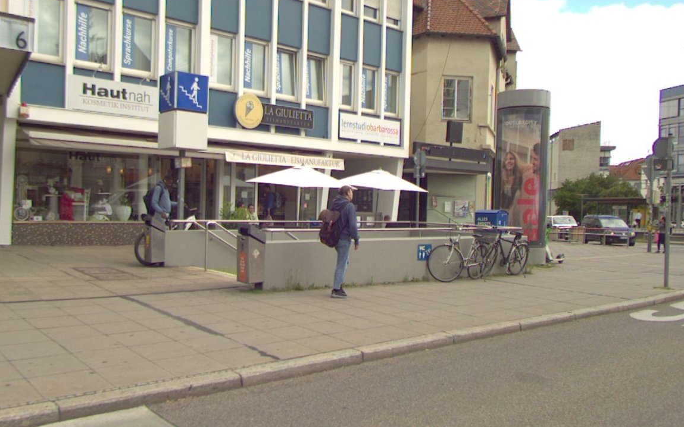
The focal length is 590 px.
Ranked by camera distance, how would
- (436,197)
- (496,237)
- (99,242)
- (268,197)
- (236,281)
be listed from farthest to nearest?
1. (436,197)
2. (268,197)
3. (99,242)
4. (496,237)
5. (236,281)

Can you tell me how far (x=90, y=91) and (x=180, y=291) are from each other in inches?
316

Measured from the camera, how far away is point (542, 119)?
17.5m

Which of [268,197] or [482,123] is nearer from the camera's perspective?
[268,197]

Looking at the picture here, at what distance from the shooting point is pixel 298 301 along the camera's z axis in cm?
801

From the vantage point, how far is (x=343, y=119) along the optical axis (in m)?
19.9

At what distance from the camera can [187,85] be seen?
1146 cm

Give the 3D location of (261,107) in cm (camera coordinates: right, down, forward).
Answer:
(-240, -305, 1738)

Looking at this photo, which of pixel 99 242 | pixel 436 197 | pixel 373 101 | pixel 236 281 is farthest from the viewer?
pixel 436 197

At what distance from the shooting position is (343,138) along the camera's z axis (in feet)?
64.9

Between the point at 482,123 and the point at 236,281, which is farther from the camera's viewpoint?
the point at 482,123

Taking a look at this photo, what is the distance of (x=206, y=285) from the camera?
354 inches

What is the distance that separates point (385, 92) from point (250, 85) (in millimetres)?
5660

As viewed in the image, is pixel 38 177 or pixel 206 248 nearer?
pixel 206 248

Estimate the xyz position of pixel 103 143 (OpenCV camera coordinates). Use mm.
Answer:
(-5726, -1616, 13620)

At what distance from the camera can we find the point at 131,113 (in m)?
14.7

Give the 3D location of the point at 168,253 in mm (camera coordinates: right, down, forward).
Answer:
(-3425, 760, 11360)

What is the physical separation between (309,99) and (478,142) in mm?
9663

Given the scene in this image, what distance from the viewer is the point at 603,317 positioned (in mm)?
8736

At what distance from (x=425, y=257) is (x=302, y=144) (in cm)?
818

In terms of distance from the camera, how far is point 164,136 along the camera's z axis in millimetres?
11642

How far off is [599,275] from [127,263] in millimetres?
10864

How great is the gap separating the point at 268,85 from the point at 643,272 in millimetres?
11484
